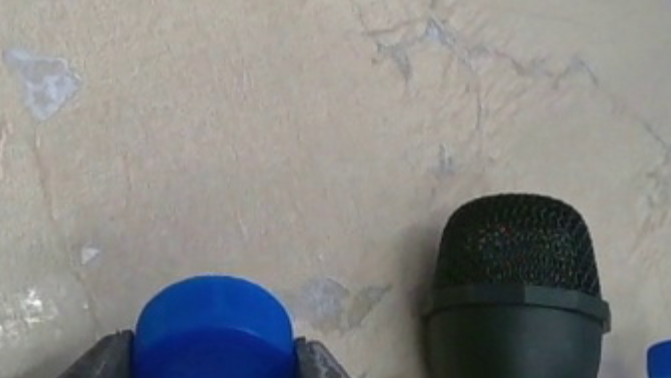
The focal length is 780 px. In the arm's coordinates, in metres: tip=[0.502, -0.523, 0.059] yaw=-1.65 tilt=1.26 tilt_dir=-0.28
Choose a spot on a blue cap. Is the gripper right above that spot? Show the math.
Blue cap: at (212, 335)
Where the gripper would land: (211, 355)
Offset right in the picture: about -0.008 m
Offset up in the picture: about 0.000 m
Picture right, in the arm's axes = (cos(yaw), sin(yaw)) = (cos(-1.65), sin(-1.65)) = (-0.079, -0.997)
Picture up, in the arm's axes = (-sin(yaw), cos(yaw)) = (0.997, -0.079)
Move = offset right * picture right + offset up * picture up = -0.008 * (-0.079, -0.997) + 0.000 * (0.997, -0.079) = (0.001, 0.008) m
Target = tip + move = (0.502, -0.523) + (0.001, 0.008) = (0.503, -0.515) m
Distance to move = sqrt(0.001^2 + 0.008^2) = 0.008 m
Lined up (within 0.02 m)? 0.008 < 0.02, so yes
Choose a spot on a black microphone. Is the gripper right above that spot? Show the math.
Black microphone: at (518, 315)
Where the gripper would land: (211, 355)
Offset right in the picture: about 0.087 m
Offset up in the picture: about 0.019 m
Picture right, in the arm's axes = (cos(yaw), sin(yaw)) = (cos(-1.65), sin(-1.65)) = (-0.079, -0.997)
Picture up, in the arm's axes = (-sin(yaw), cos(yaw)) = (0.997, -0.079)
Move = offset right * picture right + offset up * picture up = 0.087 * (-0.079, -0.997) + 0.019 * (0.997, -0.079) = (0.012, -0.088) m
Target = tip + move = (0.502, -0.523) + (0.012, -0.088) = (0.514, -0.611) m
Distance to move = sqrt(0.012^2 + (-0.088)^2) = 0.089 m
Lined up (within 0.02 m)? 0.089 >= 0.02, so no
